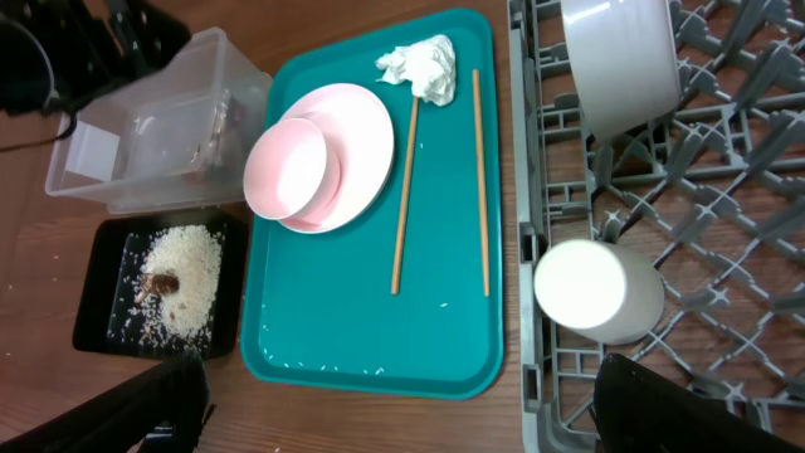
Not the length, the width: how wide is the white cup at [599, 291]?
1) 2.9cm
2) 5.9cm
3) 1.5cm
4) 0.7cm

2

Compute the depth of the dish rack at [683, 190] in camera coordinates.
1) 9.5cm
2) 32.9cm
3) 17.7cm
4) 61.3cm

2

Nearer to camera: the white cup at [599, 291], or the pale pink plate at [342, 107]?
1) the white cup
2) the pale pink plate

1

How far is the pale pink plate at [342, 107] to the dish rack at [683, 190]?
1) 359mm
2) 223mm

1

